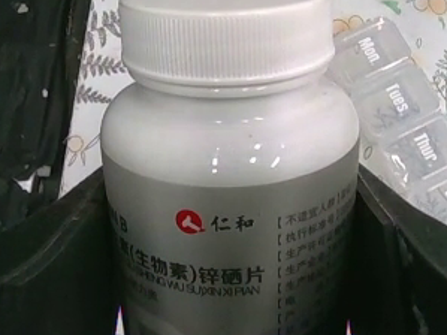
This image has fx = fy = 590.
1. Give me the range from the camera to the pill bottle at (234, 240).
approximately 3.9 in
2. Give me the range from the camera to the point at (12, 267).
approximately 3.3 in
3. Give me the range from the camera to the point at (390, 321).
approximately 3.9 in
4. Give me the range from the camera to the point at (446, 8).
approximately 12.8 in
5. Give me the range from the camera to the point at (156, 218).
approximately 4.0 in
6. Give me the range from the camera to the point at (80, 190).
approximately 4.8 in
